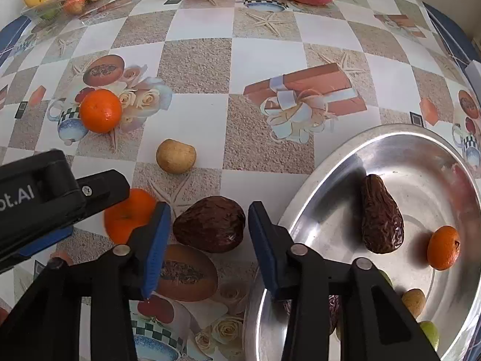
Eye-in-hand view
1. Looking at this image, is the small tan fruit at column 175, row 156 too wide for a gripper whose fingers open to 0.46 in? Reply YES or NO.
YES
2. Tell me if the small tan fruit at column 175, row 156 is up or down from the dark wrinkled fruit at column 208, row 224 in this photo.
up
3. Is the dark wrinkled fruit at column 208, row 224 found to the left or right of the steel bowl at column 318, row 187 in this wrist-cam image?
left
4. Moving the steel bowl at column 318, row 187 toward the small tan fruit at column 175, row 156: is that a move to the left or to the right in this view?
left
